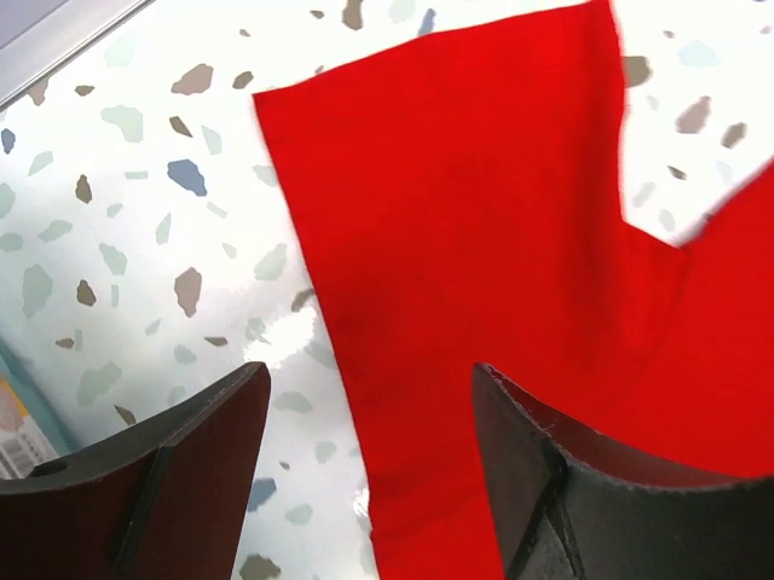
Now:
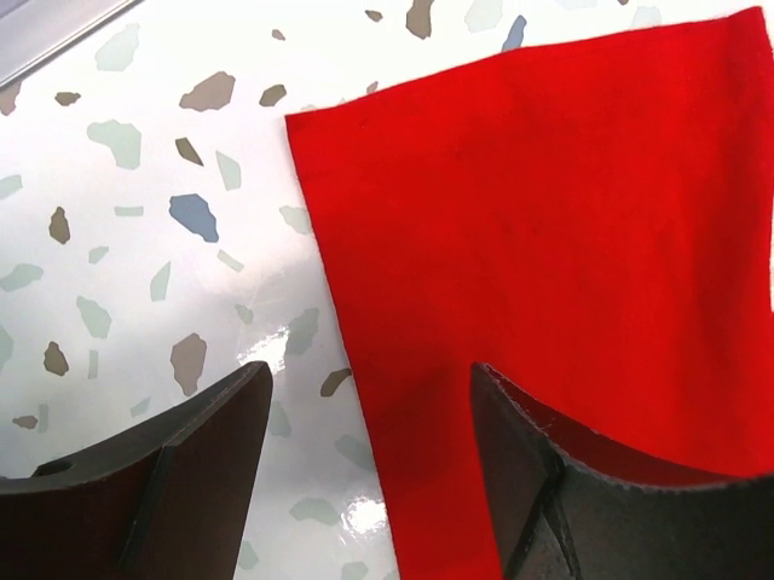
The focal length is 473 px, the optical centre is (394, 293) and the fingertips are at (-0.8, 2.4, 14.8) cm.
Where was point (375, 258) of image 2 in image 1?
[328, 202]
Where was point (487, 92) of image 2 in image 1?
[408, 69]
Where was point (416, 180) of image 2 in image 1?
[357, 140]
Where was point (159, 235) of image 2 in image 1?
[160, 192]
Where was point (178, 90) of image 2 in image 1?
[169, 79]
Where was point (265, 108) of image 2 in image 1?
[237, 90]
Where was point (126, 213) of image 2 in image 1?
[134, 176]
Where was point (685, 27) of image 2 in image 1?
[557, 11]
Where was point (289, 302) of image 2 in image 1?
[264, 240]
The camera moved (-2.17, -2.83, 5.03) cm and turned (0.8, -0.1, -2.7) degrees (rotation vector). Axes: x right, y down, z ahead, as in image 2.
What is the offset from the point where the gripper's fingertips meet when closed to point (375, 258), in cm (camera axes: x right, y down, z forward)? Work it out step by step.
Same point in image 1: (328, 202)
Lens distortion: small
Without the rotation = (328, 202) rotated by (-0.8, 0.1, 2.7) degrees = (333, 206)
Disparity in y = 206 - 258 = -52 px
Pixels from centre = 206 - 293 = -87 px
Depth = (focal length * move down - pixels from centre * move ahead) / disparity = (473 * (-2.83) - (-87) * 5.03) / (-52) = (-1338.59 - (-437.61)) / (-52) = -900.98 / (-52) = 17.3 cm
Right of the camera = (x - centre x) * depth / focal length = (375 - 394) * 17.3 / 473 = -0.7 cm
Down from the camera = (y - centre y) * depth / focal length = (258 - 293) * 17.3 / 473 = -1.3 cm
Offset = (right, down, depth) - fingertips = (-0.7, -1.3, 17.3) - (-0.8, 2.4, 14.8) = (0.1, -3.7, 2.5) cm
If I closed now, would that point be between the fingertips? no
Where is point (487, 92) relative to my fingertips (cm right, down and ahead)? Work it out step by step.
Same point in image 1: (408, 69)
Lens distortion: small
Without the rotation = (408, 69) rotated by (-0.8, 0.1, 2.7) degrees = (419, 78)
Disparity in x = 419 - 487 = -68 px
Pixels from centre = 419 - 394 = 25 px
Depth = (focal length * move right - pixels from centre * move ahead) / disparity = (473 * (-2.17) - 25 * 5.03) / (-68) = (-1026.41 - 125.75) / (-68) = -1152.16 / (-68) = 16.9 cm
Right of the camera = (x - centre x) * depth / focal length = (487 - 394) * 16.9 / 473 = 3.3 cm
Down from the camera = (y - centre y) * depth / focal length = (92 - 293) * 16.9 / 473 = -7.2 cm
Offset = (right, down, depth) - fingertips = (3.3, -7.2, 16.9) - (-0.8, 2.4, 14.8) = (4.1, -9.6, 2.1) cm
If I closed now, would that point be between the fingertips? no
